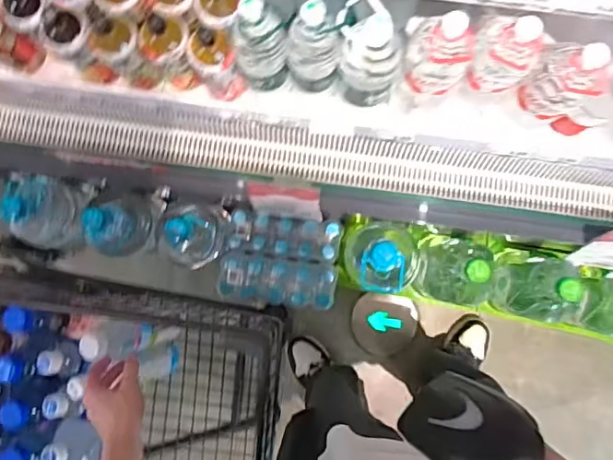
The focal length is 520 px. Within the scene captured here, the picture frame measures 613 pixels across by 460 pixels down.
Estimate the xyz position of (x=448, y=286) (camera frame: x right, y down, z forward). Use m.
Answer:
(0.328, 0.128, 1.207)

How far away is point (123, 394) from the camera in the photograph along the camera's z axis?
1.992 ft

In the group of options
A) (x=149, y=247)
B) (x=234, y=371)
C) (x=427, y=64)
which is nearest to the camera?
(x=427, y=64)

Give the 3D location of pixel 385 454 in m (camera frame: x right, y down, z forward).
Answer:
(0.081, 0.229, 0.543)

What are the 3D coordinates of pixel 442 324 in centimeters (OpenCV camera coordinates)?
(35.9, 25.0, 138.9)

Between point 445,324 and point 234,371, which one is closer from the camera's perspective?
point 234,371

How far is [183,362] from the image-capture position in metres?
0.969

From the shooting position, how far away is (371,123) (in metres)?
1.025

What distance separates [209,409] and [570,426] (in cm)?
96.7

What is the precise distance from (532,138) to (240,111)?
1.914 ft

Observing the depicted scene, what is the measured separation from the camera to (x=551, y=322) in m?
1.322

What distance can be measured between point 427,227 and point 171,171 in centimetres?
66.6

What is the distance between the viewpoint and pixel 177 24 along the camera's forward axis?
85.8 centimetres

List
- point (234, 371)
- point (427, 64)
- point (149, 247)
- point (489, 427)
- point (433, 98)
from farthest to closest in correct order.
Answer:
point (149, 247)
point (234, 371)
point (433, 98)
point (427, 64)
point (489, 427)

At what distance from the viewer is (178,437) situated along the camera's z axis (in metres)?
0.978

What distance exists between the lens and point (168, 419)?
97.3 centimetres

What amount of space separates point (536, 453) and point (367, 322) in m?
1.056

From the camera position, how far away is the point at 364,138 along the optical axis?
3.505 ft

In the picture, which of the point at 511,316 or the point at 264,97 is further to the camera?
the point at 511,316

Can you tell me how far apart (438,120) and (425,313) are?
1.894ft

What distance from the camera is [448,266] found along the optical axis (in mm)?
1201

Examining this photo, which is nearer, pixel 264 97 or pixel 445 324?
pixel 264 97

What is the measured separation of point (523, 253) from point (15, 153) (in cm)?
131.5
